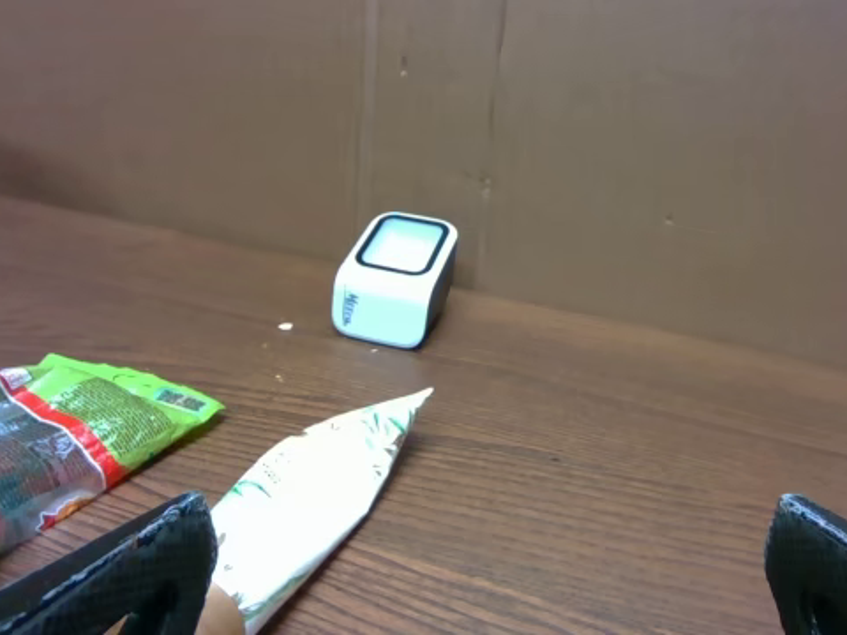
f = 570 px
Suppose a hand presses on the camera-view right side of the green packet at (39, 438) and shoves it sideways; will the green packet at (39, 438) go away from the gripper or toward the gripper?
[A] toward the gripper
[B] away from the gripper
B
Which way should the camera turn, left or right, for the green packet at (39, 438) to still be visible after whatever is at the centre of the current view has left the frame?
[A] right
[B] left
B
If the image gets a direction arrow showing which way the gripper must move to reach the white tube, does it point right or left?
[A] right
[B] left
B
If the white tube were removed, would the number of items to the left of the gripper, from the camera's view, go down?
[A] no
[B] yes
B
